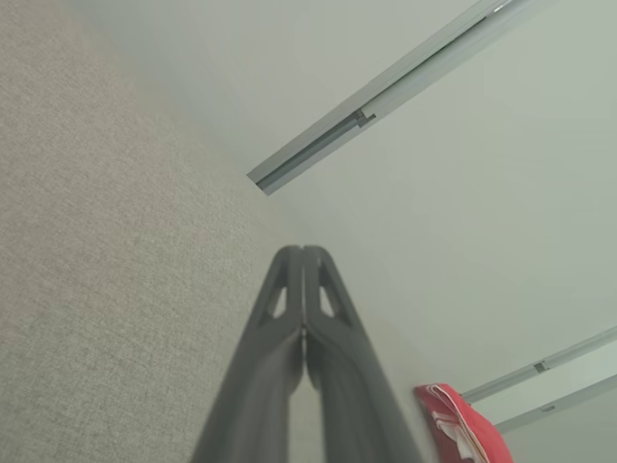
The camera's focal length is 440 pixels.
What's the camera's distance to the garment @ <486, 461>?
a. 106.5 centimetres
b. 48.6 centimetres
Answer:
b.
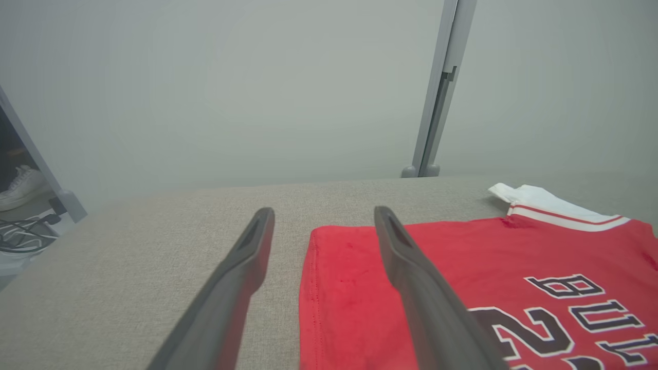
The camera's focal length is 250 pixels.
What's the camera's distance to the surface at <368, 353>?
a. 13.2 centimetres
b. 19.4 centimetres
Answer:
b.
